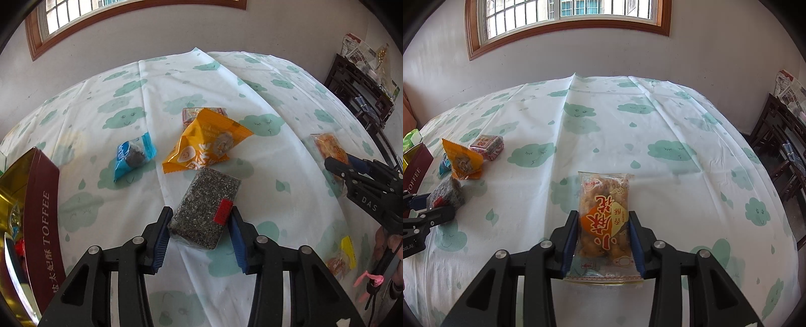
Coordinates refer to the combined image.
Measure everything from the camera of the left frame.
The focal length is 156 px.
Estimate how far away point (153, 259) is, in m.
0.066
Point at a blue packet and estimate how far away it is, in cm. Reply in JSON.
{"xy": [134, 156], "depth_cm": 13.7}
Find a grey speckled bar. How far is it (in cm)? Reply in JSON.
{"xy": [205, 207], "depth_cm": 10.5}
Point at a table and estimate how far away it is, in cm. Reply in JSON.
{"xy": [290, 121], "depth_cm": 20.5}
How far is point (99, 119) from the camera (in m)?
0.197
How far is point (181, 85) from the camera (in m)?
0.243
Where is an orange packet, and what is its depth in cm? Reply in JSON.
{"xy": [205, 148], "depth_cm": 12.6}
